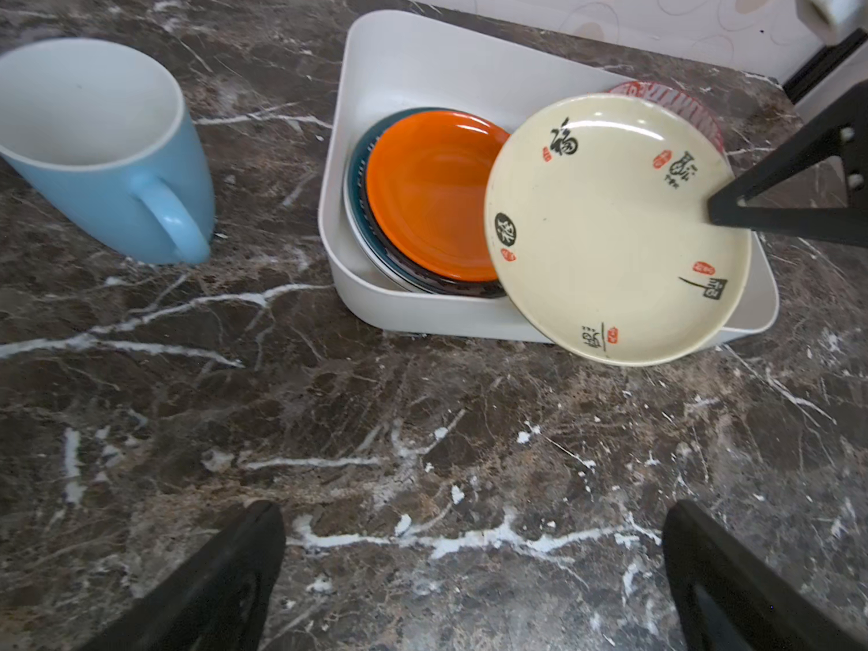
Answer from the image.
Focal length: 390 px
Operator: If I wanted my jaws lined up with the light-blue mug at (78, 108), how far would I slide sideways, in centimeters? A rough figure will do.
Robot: left by 22
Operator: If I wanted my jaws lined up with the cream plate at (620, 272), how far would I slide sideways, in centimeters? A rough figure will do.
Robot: right by 9
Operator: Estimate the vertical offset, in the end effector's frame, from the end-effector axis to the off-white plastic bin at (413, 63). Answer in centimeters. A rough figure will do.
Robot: up by 11
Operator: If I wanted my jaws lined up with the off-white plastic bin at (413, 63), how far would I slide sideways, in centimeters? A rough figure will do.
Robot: left by 5
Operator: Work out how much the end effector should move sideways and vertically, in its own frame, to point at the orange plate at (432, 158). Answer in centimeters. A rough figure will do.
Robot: left by 3, then up by 4
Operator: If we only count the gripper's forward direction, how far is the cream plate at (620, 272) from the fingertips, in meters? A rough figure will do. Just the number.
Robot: 0.15
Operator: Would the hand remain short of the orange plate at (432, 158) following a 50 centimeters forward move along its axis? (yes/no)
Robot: no
